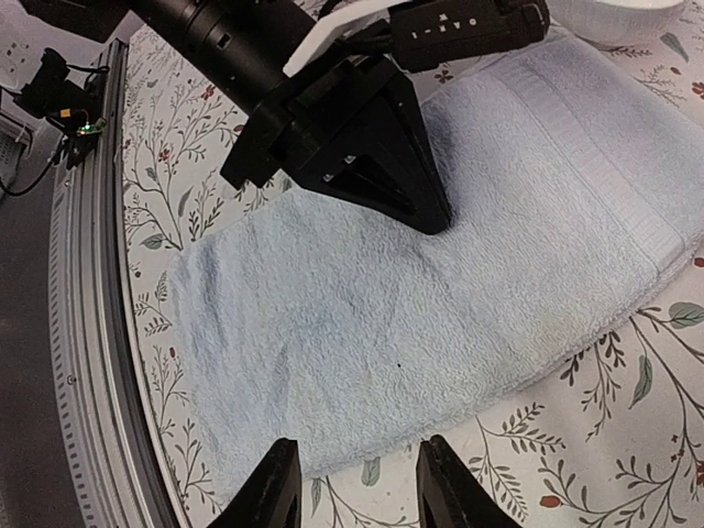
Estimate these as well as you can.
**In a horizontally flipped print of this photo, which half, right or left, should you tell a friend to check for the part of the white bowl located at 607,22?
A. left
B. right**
A. left

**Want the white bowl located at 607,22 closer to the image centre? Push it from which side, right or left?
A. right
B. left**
A. right

